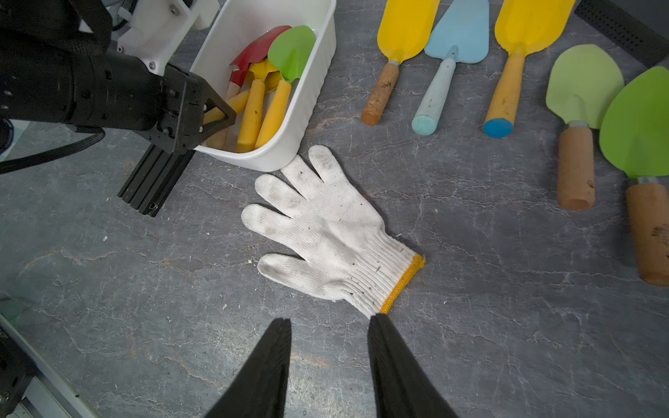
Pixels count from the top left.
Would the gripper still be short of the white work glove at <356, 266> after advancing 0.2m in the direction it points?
No
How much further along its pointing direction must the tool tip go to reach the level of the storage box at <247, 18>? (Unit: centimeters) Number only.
36.8
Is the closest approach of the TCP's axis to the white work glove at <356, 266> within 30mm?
No
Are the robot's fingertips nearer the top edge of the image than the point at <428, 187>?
No
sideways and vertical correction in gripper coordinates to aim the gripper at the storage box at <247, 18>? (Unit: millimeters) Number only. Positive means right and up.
-127, 162
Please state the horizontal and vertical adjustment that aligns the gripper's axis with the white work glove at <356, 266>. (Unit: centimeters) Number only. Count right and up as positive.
2.7, -7.9
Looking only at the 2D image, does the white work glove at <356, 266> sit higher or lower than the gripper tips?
Higher
